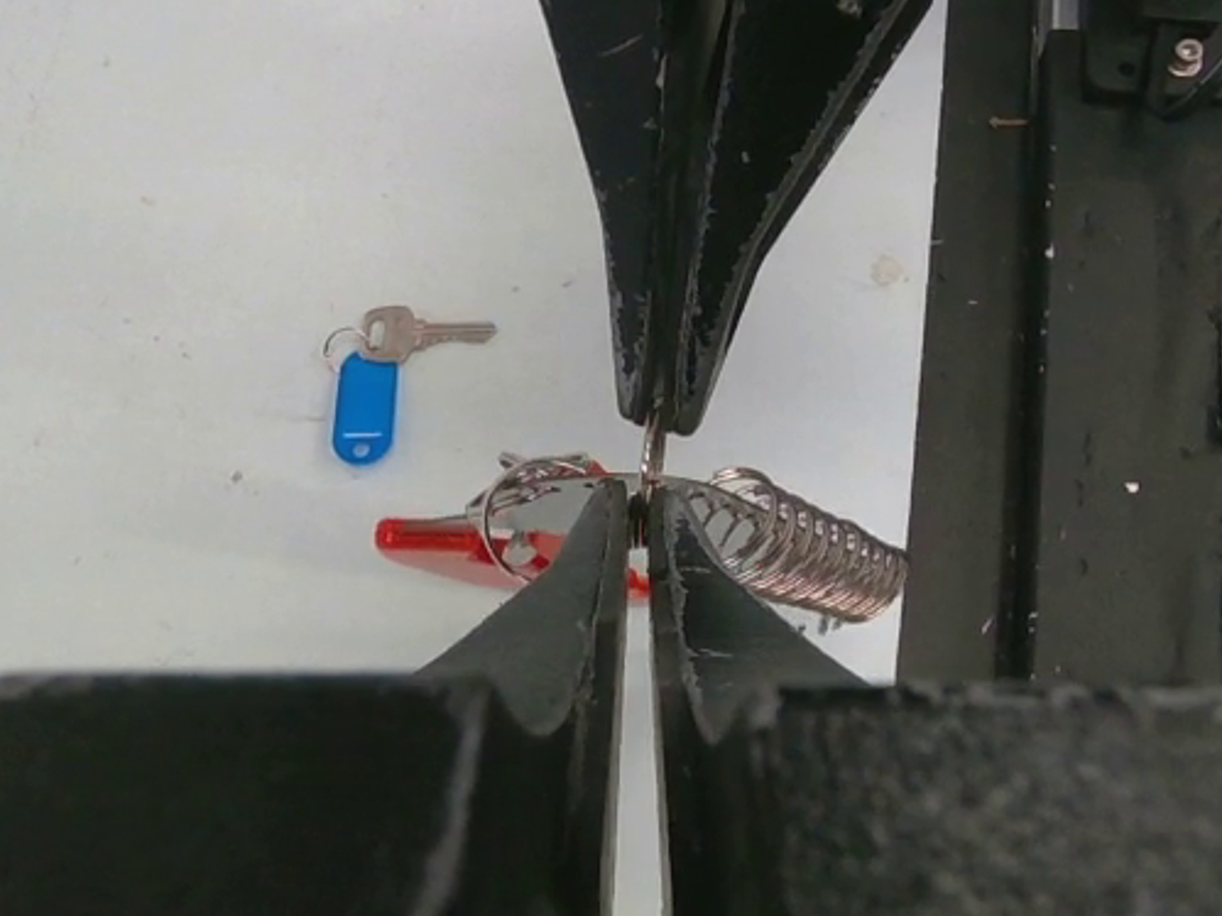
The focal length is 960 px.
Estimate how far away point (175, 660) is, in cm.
34.0
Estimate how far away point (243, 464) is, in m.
0.361
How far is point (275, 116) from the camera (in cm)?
40.9
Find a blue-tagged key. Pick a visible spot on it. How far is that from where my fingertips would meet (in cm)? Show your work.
Where the fingertips would meet: pixel (635, 513), depth ≈ 14.9 cm
Blue-tagged key: pixel (371, 380), depth ≈ 36.1 cm
Ahead = object depth - fingertip depth = 36.1 - 14.9 = 21.2 cm
Right of the fingertips ≈ -10.2 cm
Down from the fingertips ≈ -2.5 cm
Straight-line distance = √(ahead² + right² + down²) = √(21.2² + (-10.2)² + (-2.5)²) = 23.7 cm
